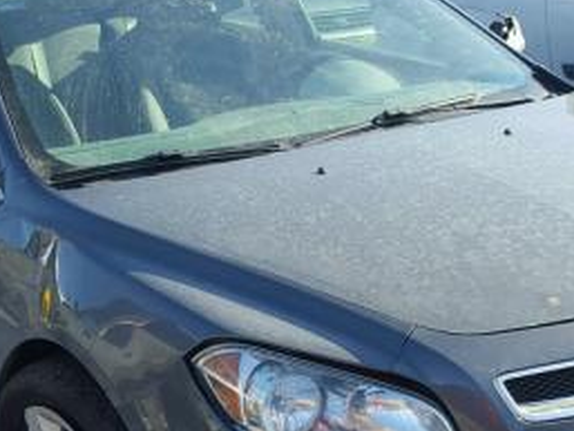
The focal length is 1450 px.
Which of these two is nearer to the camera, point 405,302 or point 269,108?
point 405,302

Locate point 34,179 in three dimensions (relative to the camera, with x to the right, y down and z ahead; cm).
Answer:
(-60, -8, 347)

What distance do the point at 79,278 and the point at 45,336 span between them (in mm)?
197

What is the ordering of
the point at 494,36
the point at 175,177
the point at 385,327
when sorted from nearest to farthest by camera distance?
the point at 385,327 → the point at 175,177 → the point at 494,36

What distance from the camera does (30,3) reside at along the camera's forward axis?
3952 mm

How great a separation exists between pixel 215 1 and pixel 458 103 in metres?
0.75

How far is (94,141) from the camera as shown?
143 inches

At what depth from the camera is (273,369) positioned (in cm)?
281

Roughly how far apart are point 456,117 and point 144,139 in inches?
33.7

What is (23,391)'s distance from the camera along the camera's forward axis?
3388mm

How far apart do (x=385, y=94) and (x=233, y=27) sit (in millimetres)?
463

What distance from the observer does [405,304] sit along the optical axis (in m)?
2.83

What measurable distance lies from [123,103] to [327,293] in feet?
3.56

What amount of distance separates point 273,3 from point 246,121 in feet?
1.93

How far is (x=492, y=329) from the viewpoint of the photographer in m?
2.76

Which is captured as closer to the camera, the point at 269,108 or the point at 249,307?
the point at 249,307

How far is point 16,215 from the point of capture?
3.46 m

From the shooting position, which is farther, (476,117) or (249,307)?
(476,117)

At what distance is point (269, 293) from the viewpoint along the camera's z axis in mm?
2917

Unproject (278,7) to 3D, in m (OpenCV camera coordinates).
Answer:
(-0.03, -0.60, 4.21)

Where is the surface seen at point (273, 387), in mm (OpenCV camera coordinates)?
(-26, 334, 2799)

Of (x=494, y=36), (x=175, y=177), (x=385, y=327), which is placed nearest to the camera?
(x=385, y=327)

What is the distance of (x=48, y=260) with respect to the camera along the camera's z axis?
330cm
